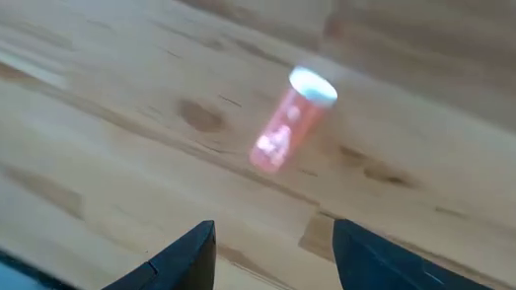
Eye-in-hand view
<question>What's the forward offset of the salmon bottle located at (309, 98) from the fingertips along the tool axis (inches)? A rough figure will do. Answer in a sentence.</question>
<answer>The fingertips would draw even with the salmon bottle after a forward move of 4 inches.</answer>
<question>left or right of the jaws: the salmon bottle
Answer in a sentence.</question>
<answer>To center on the salmon bottle, the arm must translate right.</answer>
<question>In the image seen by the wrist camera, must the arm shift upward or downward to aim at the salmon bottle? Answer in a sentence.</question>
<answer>To aim directly at the salmon bottle, the end effector must shift, in its own camera frame, up.</answer>
